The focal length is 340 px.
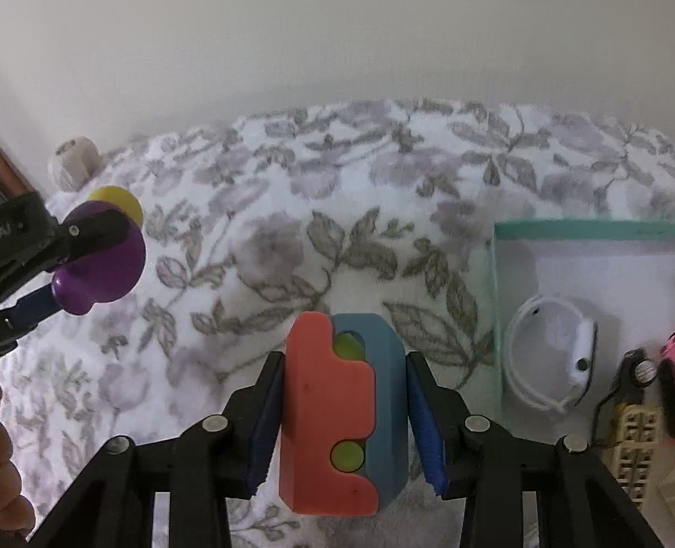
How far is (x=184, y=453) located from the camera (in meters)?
0.065

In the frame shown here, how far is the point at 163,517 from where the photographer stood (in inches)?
5.84

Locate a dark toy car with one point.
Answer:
[632, 373]

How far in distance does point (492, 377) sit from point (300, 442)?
10.8 cm

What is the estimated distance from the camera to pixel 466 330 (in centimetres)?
17.2

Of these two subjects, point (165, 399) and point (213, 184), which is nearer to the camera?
point (165, 399)

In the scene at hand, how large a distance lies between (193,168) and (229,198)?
0.351ft

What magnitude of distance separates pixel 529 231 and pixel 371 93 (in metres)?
0.271

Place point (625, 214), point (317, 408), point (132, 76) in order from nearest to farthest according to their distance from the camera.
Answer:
point (317, 408)
point (625, 214)
point (132, 76)

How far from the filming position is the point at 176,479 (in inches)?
2.24

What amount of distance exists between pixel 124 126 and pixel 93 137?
0.496 feet

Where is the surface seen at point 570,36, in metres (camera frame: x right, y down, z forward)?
(0.230, -0.236, 0.211)

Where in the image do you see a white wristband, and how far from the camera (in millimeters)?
(556,357), 145 millimeters

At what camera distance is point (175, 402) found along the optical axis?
0.194 meters

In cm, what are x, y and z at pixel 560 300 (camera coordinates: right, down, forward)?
(10.9, 1.3, 13.9)

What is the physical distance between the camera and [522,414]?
0.136 m

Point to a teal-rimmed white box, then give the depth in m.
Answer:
(611, 236), 0.153 m

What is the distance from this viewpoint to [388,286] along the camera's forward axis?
7.91 inches

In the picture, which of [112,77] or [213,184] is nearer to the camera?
[213,184]

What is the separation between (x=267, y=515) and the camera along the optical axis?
0.465 ft
